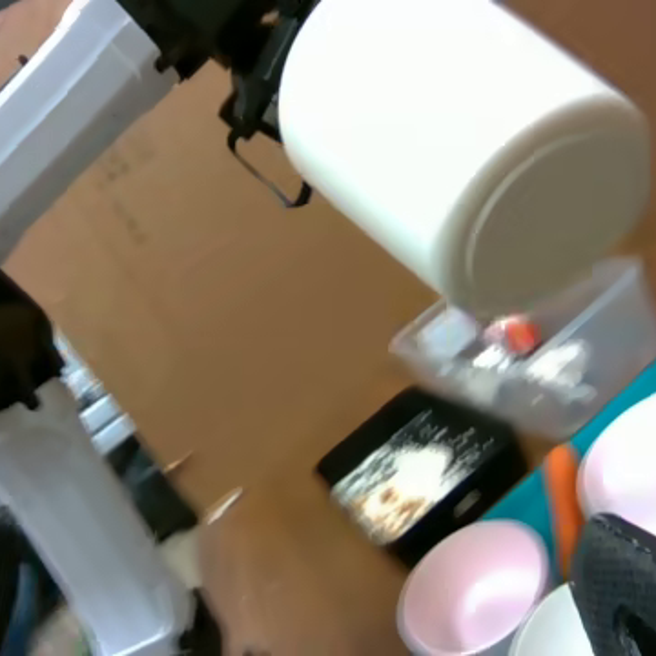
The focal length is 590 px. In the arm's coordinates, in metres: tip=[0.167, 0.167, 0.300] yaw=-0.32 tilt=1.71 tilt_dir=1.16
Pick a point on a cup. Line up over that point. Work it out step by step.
Cup: pixel (447, 153)
Spot straight below the gripper: below the image
Error right in the image ≈ 0.063 m
Error up in the image ≈ 0.058 m
Image right, in the arm's axes = (cos(yaw), sin(yaw)) = (cos(-0.32), sin(-0.32)) = (0.949, -0.315)
Image up, in the arm's axes = (-sin(yaw), cos(yaw)) = (0.315, 0.949)
Move = error right · image right + error up · image up = 0.063 · (0.949, -0.315) + 0.058 · (0.315, 0.949) = (0.078, 0.035) m
Goal = tip + move = (0.167, 0.167) + (0.078, 0.035) = (0.245, 0.202) m
Length of the move = √(0.078² + 0.035²) = 0.085 m
Lined up before the move (within 0.02 m)? 0.085 ≥ 0.02, so no
